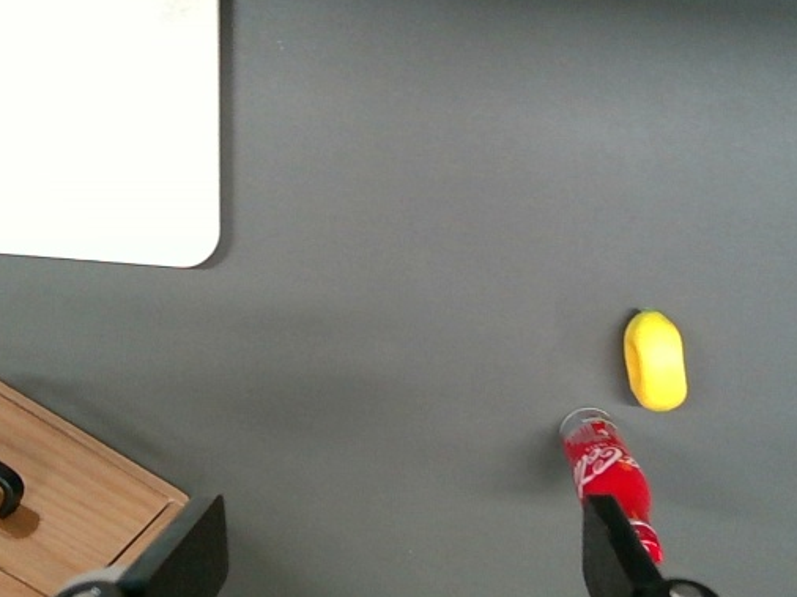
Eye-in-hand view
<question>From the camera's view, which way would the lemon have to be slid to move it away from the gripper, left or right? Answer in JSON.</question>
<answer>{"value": "right"}</answer>
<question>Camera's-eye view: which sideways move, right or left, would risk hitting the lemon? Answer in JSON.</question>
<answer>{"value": "right"}</answer>
